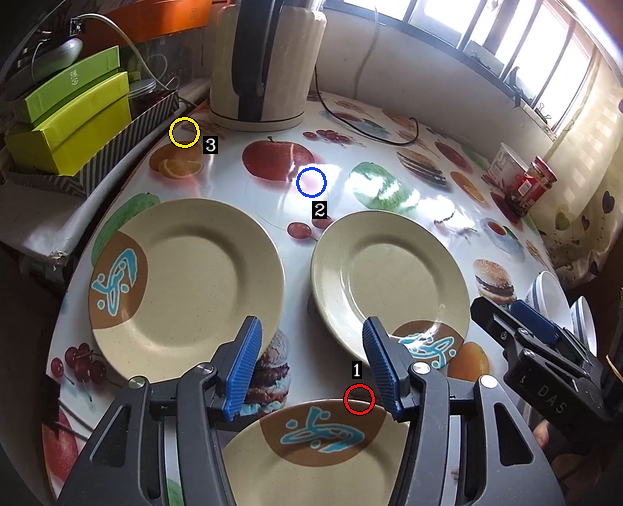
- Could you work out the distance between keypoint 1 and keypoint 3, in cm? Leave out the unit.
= 35.2
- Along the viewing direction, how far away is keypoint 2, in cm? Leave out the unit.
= 24.2
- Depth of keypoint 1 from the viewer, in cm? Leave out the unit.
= 14.4
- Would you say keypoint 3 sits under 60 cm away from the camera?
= yep
